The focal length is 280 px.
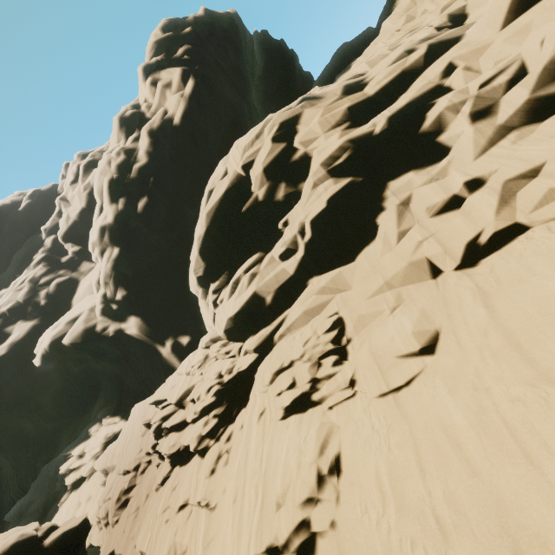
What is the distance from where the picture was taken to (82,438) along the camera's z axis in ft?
104

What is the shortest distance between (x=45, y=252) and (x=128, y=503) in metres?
50.6

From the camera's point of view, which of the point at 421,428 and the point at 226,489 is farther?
the point at 226,489

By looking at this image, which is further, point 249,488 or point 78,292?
point 78,292

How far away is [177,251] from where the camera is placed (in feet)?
112

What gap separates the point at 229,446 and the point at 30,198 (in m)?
79.4

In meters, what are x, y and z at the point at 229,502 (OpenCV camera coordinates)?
(-1.83, 8.58, 10.58)

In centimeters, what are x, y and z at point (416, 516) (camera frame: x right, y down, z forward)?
(307, 528, 613)

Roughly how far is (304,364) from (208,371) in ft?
24.9

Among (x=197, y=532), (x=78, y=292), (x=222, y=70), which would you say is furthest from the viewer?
(x=78, y=292)

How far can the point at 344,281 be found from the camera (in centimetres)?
1316

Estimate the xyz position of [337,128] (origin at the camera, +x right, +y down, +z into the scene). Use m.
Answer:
(2.87, -7.08, 13.22)

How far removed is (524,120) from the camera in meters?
9.41

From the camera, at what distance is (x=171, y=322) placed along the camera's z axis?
32188 mm

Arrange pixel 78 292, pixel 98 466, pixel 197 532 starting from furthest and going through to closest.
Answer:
1. pixel 78 292
2. pixel 98 466
3. pixel 197 532

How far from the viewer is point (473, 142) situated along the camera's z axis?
33.2 ft

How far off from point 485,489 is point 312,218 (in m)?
10.9

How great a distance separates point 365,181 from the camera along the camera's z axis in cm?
1258

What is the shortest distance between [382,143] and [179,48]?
122 feet

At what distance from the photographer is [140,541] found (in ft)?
42.6

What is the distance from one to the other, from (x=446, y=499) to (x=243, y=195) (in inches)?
625

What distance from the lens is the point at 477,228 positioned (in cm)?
932

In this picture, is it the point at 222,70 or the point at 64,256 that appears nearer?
the point at 222,70
